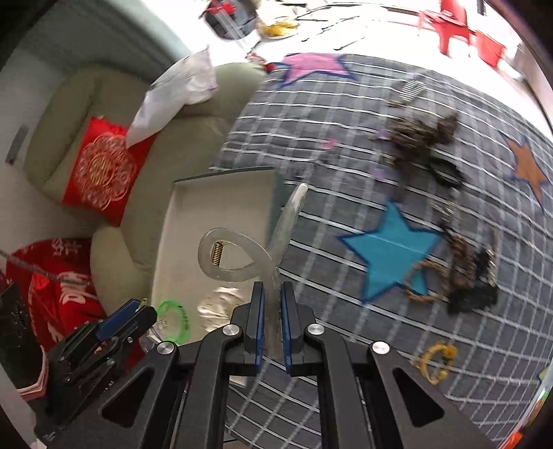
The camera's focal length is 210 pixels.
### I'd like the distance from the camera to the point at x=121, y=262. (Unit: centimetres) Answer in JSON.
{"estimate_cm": 56.7}

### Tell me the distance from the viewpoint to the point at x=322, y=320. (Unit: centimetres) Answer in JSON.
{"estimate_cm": 23.2}

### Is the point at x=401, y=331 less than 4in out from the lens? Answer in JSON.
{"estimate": false}

